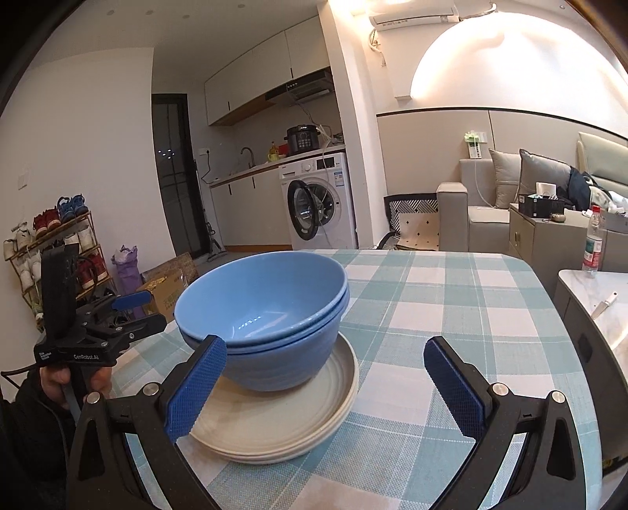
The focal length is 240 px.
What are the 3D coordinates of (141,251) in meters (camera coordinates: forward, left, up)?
(1.427, 1.392, 0.151)

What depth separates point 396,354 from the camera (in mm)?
268

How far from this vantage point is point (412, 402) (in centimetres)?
19.8

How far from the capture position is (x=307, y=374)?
7.73 inches

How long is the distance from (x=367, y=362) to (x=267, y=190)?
84.28 inches

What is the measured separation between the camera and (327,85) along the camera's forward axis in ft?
5.742

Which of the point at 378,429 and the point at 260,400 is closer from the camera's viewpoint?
the point at 378,429

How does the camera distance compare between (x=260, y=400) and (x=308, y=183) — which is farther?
(x=308, y=183)

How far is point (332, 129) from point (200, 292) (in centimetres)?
228.5

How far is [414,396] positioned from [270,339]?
15.9cm

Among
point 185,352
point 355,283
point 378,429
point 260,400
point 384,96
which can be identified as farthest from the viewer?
point 384,96

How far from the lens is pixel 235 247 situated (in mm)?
2705

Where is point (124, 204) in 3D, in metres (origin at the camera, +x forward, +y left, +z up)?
(1.243, 1.468, 0.490)

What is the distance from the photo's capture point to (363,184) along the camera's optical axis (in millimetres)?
1654

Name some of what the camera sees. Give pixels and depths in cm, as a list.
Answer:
- washing machine [318, 200]: 168.0 cm

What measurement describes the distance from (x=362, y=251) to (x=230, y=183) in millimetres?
2231

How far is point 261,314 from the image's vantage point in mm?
280

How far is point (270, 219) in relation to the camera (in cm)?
227.1
